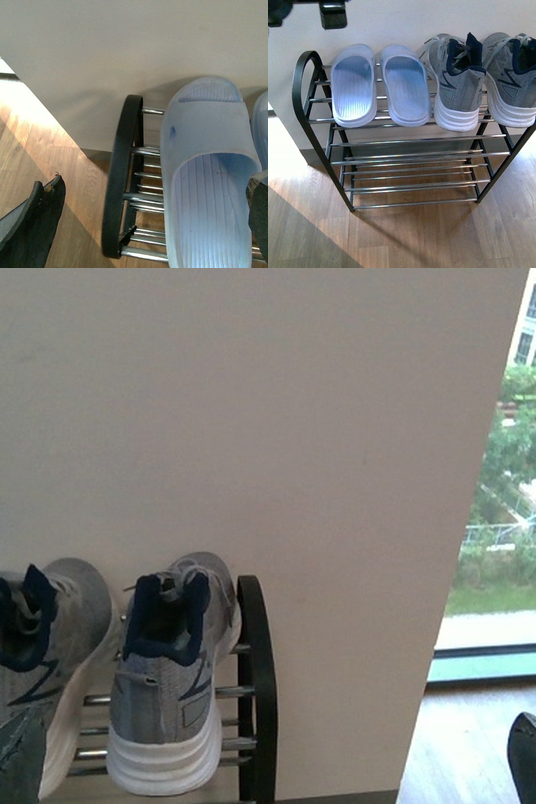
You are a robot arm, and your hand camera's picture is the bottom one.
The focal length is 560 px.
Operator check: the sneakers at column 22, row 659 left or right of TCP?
left

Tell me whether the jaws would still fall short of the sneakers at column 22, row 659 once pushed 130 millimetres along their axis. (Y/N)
Y

